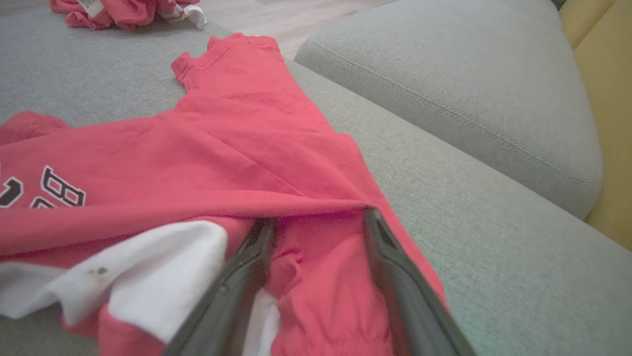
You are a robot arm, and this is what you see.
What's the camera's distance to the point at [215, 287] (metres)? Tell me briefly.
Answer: The point at [215, 287] sits about 0.071 m away.
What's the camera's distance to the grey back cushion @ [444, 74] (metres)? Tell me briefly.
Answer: The grey back cushion @ [444, 74] sits about 0.396 m away.
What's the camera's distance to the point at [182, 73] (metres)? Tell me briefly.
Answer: The point at [182, 73] sits about 0.215 m away.
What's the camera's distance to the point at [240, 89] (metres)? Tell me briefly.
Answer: The point at [240, 89] sits about 0.195 m away.
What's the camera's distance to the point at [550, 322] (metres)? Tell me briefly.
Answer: The point at [550, 322] sits about 0.131 m away.
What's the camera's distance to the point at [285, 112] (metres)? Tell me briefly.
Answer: The point at [285, 112] sits about 0.185 m away.
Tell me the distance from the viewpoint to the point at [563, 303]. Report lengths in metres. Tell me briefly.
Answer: Maybe 0.141 m.
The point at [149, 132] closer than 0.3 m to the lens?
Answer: Yes.
